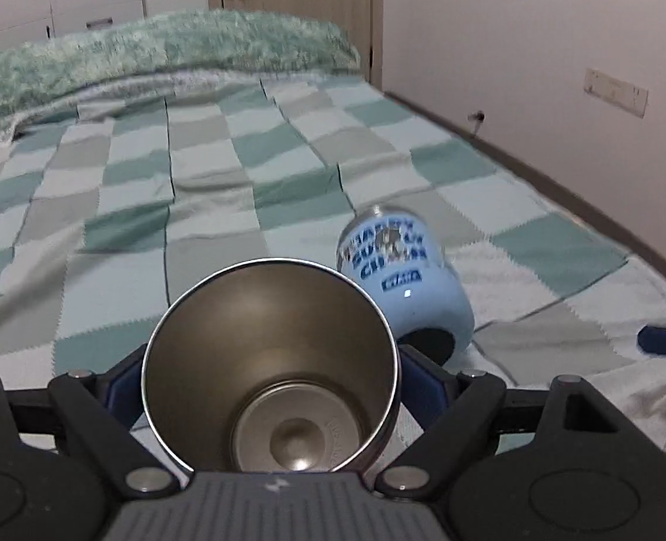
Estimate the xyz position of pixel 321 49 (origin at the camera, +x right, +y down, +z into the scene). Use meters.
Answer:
(-0.016, -0.522, 0.947)

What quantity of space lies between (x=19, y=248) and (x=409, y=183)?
442mm

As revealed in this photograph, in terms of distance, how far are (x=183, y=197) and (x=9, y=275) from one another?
0.221 m

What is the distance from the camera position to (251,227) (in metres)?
0.436

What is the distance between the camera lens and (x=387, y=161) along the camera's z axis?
51.3 centimetres

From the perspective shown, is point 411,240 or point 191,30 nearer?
point 411,240

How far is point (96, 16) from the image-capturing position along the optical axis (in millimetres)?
1492

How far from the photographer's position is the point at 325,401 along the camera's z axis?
17.0 centimetres

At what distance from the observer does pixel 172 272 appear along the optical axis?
374 millimetres

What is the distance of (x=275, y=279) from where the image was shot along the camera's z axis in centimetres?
15.3

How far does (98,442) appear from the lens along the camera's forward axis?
2.62 inches

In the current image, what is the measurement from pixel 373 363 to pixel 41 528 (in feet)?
0.386

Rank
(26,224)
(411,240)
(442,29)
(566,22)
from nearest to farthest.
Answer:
(411,240) < (26,224) < (566,22) < (442,29)

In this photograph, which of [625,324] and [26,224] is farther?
[26,224]

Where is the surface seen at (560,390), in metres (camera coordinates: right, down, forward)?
(0.055, 0.029, 0.092)

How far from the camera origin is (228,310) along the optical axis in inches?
6.06

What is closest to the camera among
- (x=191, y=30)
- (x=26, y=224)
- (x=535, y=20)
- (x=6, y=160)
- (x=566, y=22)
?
(x=26, y=224)

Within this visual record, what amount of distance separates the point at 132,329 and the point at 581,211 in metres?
1.497

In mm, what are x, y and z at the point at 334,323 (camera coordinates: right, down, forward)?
(1, 19, 155)

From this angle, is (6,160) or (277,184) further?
(6,160)

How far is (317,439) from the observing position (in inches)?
6.55

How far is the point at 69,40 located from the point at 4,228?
1.964 ft

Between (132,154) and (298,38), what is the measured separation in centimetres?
55.0
